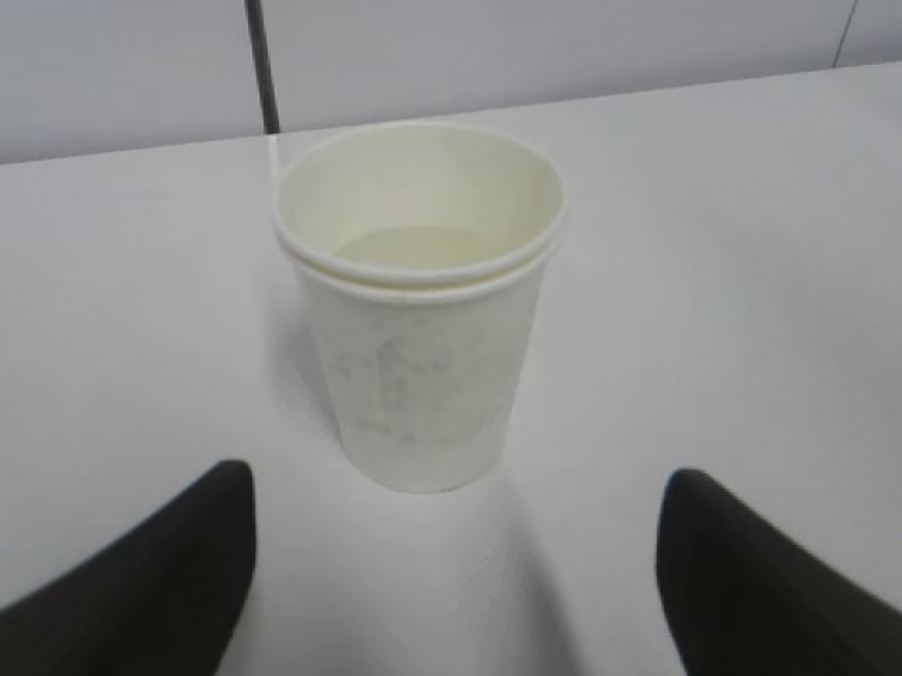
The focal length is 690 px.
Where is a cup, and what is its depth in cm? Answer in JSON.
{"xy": [417, 228], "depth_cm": 20.2}
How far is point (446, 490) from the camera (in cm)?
19.7
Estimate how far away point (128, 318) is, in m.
0.251
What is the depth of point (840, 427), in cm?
21.8
